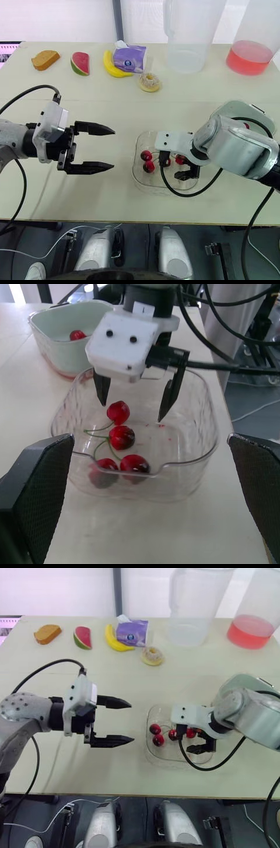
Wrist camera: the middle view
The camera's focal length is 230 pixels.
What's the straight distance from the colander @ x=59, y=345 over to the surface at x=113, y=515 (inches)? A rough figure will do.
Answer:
10
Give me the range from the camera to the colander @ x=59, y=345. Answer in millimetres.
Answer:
324
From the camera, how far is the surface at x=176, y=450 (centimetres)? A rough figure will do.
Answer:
28
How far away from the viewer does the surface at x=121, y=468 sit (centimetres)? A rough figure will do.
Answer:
24
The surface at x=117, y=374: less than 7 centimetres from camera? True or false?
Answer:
false
